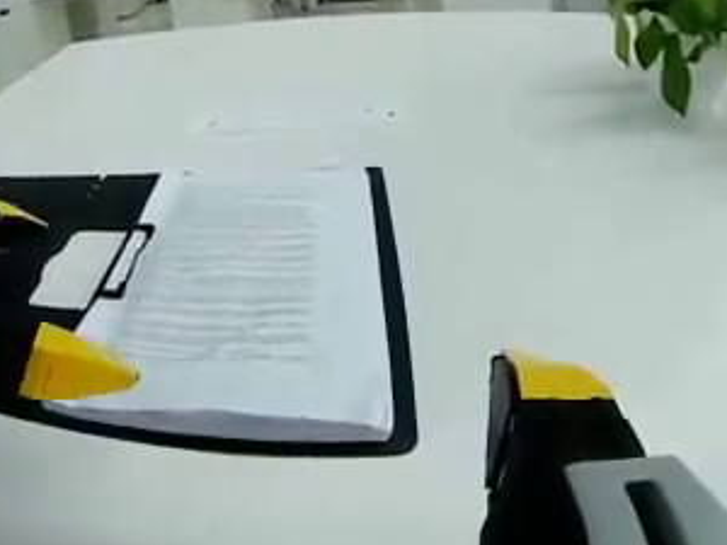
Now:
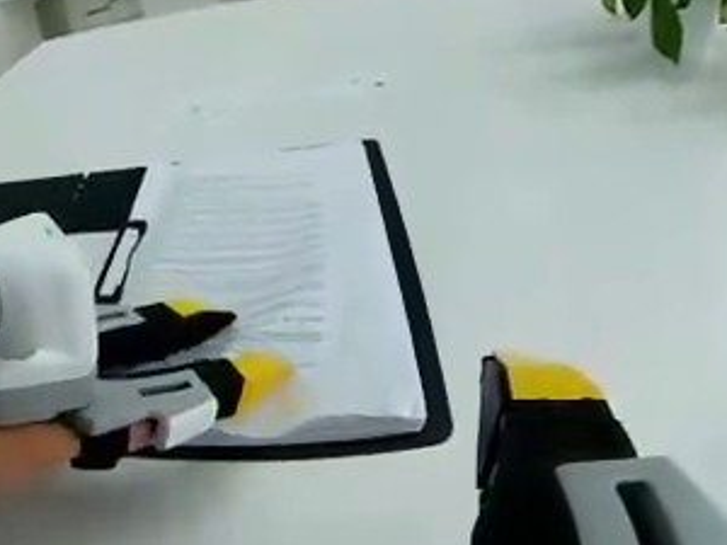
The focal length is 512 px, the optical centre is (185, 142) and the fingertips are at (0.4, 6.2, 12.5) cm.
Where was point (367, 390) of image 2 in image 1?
[344, 398]
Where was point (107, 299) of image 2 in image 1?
[110, 294]
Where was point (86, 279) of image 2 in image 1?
[91, 274]
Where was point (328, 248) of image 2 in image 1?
[321, 264]
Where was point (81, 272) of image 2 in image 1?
[87, 267]
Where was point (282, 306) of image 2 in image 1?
[273, 314]
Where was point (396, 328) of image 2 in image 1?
[375, 343]
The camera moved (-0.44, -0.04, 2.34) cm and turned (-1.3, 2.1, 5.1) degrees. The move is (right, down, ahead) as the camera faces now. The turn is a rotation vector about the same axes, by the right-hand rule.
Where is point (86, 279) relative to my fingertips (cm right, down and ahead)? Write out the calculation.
Same point in image 1: (91, 274)
Lens distortion: small
With the camera's turn undone = (91, 274) rotated by (1.3, -2.1, -5.1) degrees = (84, 271)
Disparity in y = 271 − 279 = -8 px, too small to triangulate
Estimated depth ≈ 18.4 cm
Right of the camera ≈ -3.7 cm
Down from the camera ≈ 5.1 cm
From the fingertips = (right, down, depth) − fingertips = (-3.7, 5.1, 18.4) − (0.4, 6.2, 12.5) = (-4.1, -1.1, 5.9) cm
Between the fingers? no
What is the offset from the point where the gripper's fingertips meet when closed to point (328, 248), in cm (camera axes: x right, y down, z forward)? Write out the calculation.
Same point in image 1: (321, 264)
Lens distortion: too large to triangulate
Estimated depth ≈ 34.6 cm
Right of the camera ≈ 10.1 cm
Down from the camera ≈ 7.5 cm
From the fingertips = (right, down, depth) − fingertips = (10.1, 7.5, 34.6) − (0.4, 6.2, 12.5) = (9.7, 1.3, 22.1) cm
Between the fingers? no
